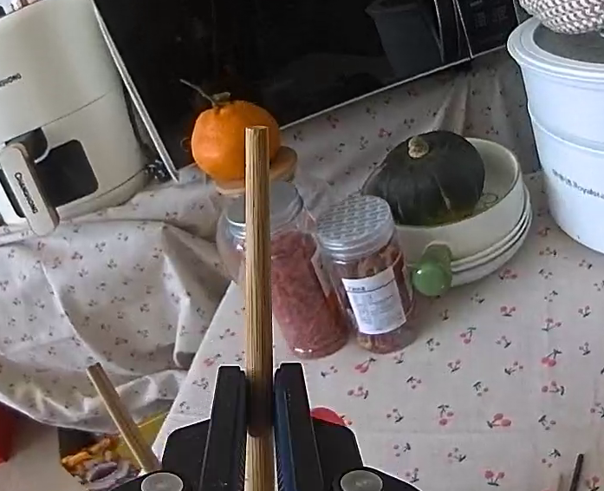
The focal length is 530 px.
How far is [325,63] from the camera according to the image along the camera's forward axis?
1.849 ft

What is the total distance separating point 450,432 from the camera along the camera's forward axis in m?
0.352

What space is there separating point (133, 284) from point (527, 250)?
1.498 feet

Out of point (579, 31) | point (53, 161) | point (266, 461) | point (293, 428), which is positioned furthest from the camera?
point (53, 161)

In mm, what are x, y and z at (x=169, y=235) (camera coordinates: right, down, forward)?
(-158, -12, 627)

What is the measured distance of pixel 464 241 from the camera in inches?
16.63

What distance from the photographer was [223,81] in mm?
552

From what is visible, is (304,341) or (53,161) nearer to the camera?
(304,341)

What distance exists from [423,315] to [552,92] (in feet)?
0.709

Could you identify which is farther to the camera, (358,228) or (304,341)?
(304,341)

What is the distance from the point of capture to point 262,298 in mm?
135

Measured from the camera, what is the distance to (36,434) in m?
0.955

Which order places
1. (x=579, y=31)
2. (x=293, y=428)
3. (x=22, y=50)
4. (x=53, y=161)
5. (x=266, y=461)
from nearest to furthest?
1. (x=293, y=428)
2. (x=266, y=461)
3. (x=579, y=31)
4. (x=22, y=50)
5. (x=53, y=161)

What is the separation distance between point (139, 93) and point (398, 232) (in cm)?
31.2

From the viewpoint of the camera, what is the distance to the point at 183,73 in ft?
1.767

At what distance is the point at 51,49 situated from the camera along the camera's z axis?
56.1 centimetres

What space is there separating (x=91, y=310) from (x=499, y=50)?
0.633 metres

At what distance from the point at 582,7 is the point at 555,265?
0.223m

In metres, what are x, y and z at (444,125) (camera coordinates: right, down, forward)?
(0.180, -0.149, 0.643)

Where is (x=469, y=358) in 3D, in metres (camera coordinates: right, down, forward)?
(0.131, 0.088, 0.398)

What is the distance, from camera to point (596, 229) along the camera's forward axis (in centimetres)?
40.4

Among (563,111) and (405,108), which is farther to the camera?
(405,108)

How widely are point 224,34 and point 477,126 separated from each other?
34.3 centimetres
